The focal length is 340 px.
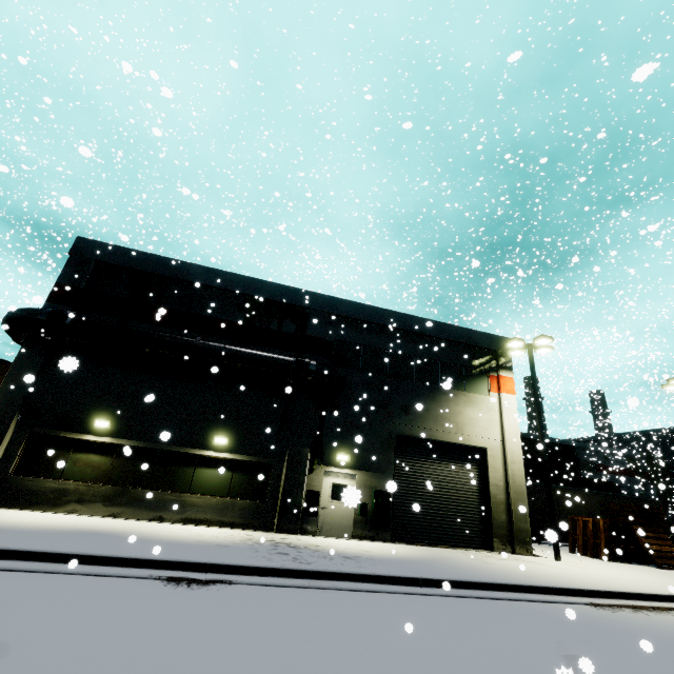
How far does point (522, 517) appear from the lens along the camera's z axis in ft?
52.6

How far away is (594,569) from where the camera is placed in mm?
13062

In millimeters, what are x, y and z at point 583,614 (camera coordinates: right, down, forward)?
(5702, 6407, 7781)

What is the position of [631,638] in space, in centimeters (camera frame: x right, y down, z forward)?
(570, 584, 653)

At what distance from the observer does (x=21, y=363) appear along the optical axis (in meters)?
13.0

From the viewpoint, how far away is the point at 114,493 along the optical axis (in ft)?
40.8

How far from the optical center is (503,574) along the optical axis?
9.84m

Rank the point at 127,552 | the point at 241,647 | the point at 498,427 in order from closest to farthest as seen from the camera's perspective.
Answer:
1. the point at 241,647
2. the point at 127,552
3. the point at 498,427

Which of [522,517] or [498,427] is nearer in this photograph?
[522,517]

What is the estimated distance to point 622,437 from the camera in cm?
5781

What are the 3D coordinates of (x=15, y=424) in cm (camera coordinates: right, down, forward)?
(-1181, 323, 1237)

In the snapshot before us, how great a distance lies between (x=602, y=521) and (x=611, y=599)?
9.58 meters

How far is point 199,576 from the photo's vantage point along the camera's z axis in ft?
22.5

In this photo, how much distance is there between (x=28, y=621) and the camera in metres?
4.39

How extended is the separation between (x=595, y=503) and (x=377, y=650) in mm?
28825

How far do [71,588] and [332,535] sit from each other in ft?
33.0

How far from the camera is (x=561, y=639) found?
6016mm

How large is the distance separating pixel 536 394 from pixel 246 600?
15942 millimetres

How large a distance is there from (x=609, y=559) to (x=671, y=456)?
51.8 m

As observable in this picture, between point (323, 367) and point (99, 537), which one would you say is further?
point (323, 367)

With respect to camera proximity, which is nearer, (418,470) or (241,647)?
(241,647)

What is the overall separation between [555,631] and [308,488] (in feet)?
31.3

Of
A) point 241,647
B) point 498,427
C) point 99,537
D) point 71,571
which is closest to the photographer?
point 241,647
